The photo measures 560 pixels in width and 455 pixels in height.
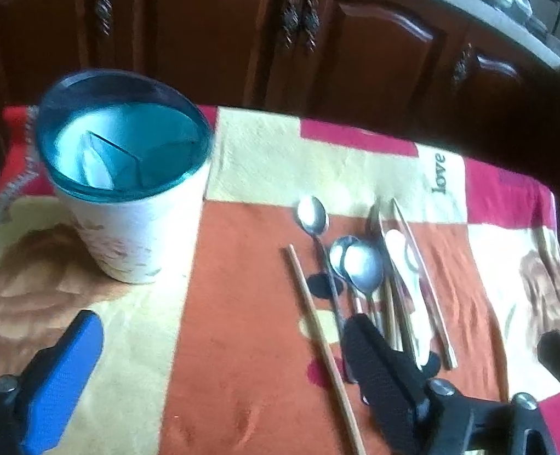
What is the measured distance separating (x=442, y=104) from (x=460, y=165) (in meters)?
0.474

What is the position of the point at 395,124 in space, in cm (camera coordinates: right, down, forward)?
(31.6, -26.9, 83.7)

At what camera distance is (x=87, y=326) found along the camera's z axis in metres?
0.092

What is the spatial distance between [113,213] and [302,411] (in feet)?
0.635

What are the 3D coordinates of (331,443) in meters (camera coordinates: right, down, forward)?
(0.045, 0.159, 0.214)

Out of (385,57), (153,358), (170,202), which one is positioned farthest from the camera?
(385,57)

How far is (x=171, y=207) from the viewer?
0.663 ft

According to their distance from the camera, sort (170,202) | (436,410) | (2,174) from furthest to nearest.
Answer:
(2,174) > (170,202) > (436,410)

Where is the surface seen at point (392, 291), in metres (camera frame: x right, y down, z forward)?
(0.111, 0.061, 0.313)

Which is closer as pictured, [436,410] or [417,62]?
[436,410]

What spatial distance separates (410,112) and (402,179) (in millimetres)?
511

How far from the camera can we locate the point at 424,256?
365mm

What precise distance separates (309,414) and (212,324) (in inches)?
4.18

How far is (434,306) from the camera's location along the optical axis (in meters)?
0.317

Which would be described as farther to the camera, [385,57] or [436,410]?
[385,57]

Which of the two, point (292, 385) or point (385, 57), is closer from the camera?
point (292, 385)

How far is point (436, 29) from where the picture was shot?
63.3 cm

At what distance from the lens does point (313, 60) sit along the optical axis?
697 mm

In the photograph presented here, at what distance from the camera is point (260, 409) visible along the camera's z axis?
0.726ft

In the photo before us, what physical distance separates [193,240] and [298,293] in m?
0.109

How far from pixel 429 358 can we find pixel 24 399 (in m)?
0.313

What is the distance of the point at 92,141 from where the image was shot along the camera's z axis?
0.751ft

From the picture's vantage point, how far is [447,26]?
24.58 inches
